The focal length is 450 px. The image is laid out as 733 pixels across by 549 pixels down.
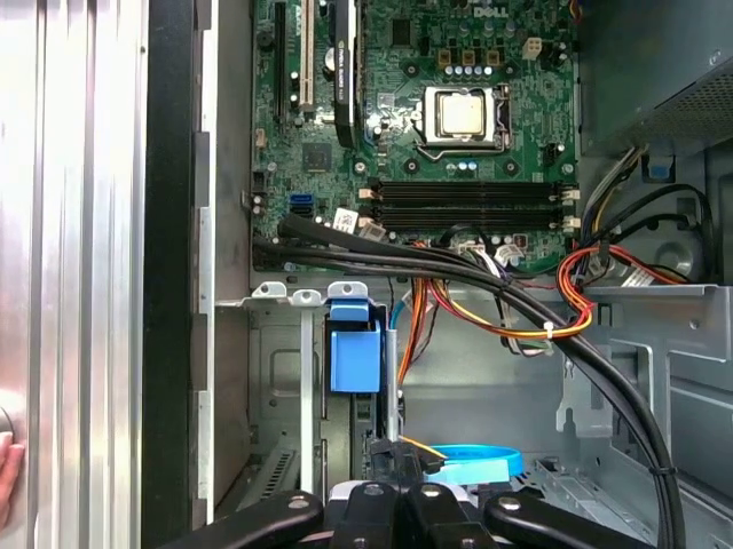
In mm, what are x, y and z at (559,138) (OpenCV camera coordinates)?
(148, -109, 345)

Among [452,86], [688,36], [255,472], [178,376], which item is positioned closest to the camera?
[178,376]

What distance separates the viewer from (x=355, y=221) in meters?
0.270

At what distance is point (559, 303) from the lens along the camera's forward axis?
0.347 meters

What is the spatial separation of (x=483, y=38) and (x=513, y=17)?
29 millimetres

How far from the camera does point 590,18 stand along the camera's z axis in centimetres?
33.5

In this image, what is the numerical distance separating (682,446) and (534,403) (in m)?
0.106

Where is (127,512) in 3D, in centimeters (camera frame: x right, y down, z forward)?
(-18.6, 18.1, 34.9)

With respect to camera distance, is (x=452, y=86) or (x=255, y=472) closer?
(x=255, y=472)

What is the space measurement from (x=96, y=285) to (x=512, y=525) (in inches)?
14.08

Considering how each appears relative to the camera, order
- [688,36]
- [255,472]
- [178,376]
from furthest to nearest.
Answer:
[255,472], [688,36], [178,376]

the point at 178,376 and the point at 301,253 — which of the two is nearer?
the point at 178,376

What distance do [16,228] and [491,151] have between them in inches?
14.75

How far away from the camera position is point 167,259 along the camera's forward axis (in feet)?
0.594

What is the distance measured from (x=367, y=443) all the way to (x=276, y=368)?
16.3 centimetres

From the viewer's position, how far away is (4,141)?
35.6 centimetres

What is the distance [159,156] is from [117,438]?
265mm

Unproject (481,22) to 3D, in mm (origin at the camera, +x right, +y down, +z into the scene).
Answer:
(88, -199, 346)

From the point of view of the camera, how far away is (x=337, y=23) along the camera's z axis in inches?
10.87

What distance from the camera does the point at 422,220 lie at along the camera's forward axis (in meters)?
0.334

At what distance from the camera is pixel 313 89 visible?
334mm

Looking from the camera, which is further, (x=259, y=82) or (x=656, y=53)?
(x=259, y=82)

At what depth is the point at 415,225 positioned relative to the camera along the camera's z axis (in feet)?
1.097
